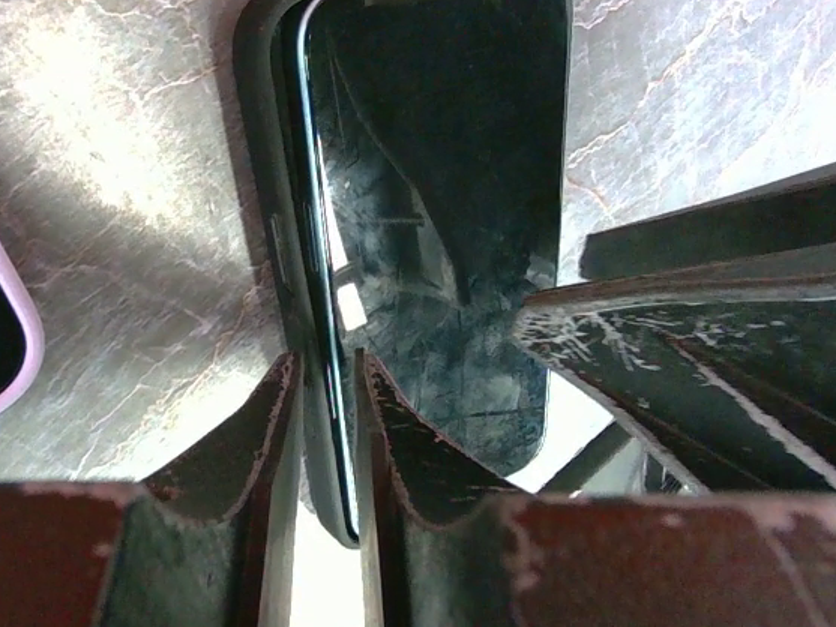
Question: Say whether the dark phone case at (261, 84) is less than 10 cm from the pincer tips. (Y/N)
Answer: Y

Question: Find the left/right offset of the black phone at (421, 65) relative to the tips of the gripper. Give it in cm. Reply in plain English.
Answer: The left/right displacement of the black phone at (421, 65) relative to the tool tip is 2.0 cm to the right.

Question: Compute the distance along the gripper's forward axis from the finger tips to the black phone at (421, 65). Give it in cm. Reply in plain English.
Answer: The black phone at (421, 65) lies ahead of the gripper tips, along the gripper axis, by 4.4 cm.

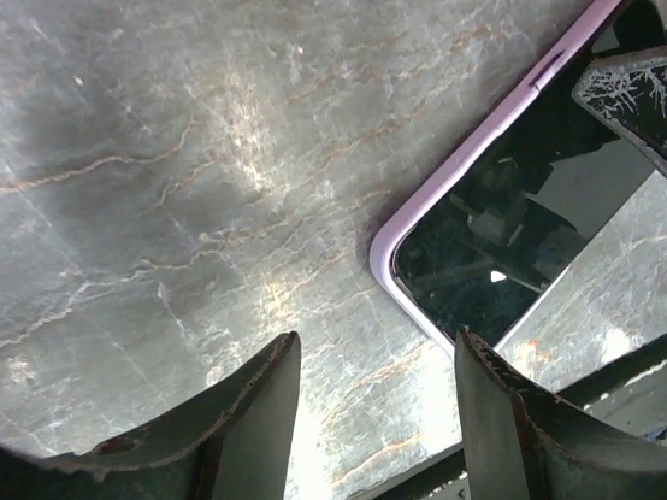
Question: Say whether the phone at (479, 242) is less than 20 cm from the pincer tips. (Y/N)
Answer: Y

Question: Find the left/right offset of the lilac case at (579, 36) relative to the tips of the gripper. Give it in cm. Reply in plain English.
Answer: The left/right displacement of the lilac case relative to the tool tip is 7.5 cm to the right.

Question: Compute the distance along the gripper's forward axis from the finger tips to the lilac case. Give it in cm. Reply in plain English.
Answer: The lilac case lies ahead of the gripper tips, along the gripper axis, by 11.0 cm.

